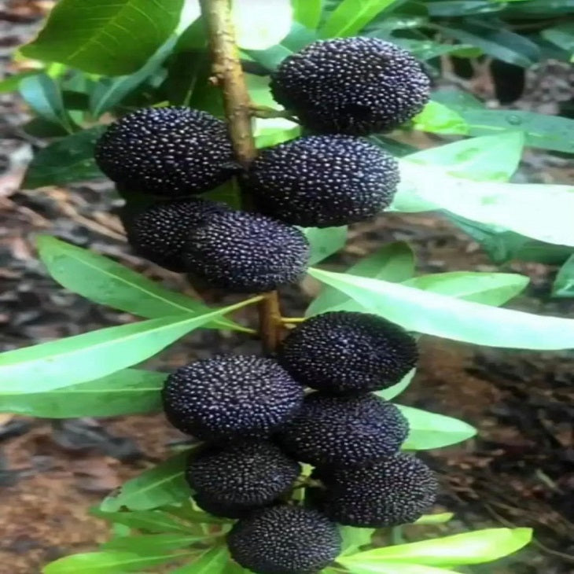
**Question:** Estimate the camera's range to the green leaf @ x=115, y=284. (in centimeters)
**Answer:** 28.7 cm

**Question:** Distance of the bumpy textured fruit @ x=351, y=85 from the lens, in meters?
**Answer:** 0.244 m

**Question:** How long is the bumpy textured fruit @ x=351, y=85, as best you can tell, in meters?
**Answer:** 0.029 m

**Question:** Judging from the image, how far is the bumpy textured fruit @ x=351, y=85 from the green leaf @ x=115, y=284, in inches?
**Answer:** 2.9 in

